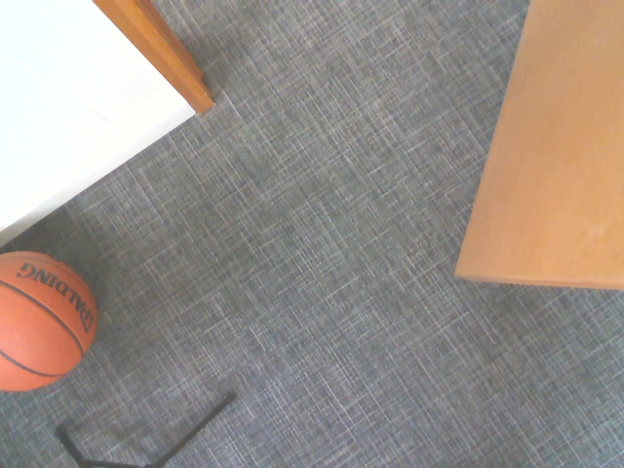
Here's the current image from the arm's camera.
1. If I drew a straight line from pixel (65,448) to the basketball located at (44,322), how long would it be? Round it.
28 cm
2. At what distance from the camera does pixel (197,240) appear? Round it.
103 cm
3. Along the viewing direction, how far away is the basketball located at (44,322)? Round it.
86 cm
4. How far away does pixel (448,313) sit from the point where this was shot? Round it.
101 cm
5. Let me know the depth of pixel (237,434). Round it.
101 cm
